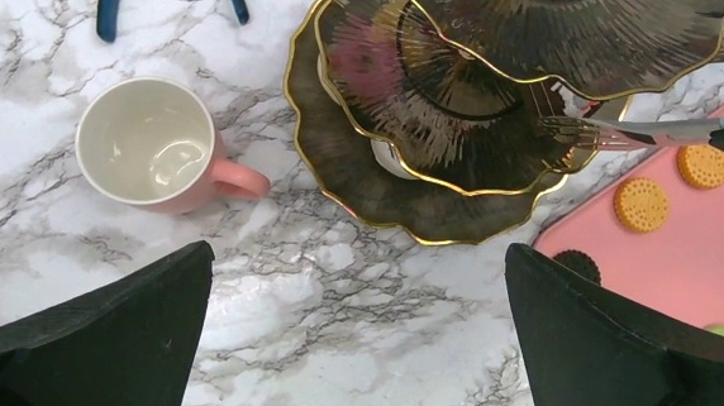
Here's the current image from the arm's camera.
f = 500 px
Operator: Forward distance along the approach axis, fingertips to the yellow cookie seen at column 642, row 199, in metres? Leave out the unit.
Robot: 0.193
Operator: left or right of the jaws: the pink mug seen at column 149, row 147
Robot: left
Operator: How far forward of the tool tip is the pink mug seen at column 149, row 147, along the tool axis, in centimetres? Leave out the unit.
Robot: 18.8
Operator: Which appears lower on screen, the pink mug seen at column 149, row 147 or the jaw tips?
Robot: the jaw tips
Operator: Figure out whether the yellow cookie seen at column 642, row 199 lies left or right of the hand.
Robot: right
